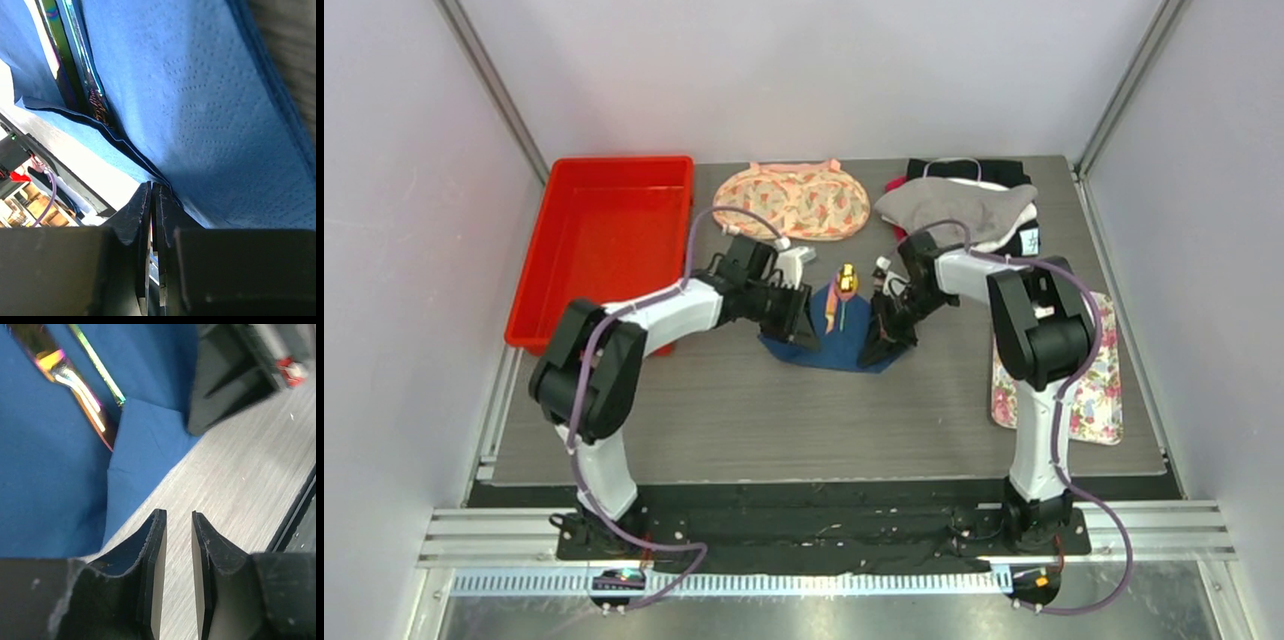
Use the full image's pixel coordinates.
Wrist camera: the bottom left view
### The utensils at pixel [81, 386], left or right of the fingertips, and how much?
2.5 inches left.

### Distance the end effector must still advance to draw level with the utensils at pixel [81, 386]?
About 3.0 inches.

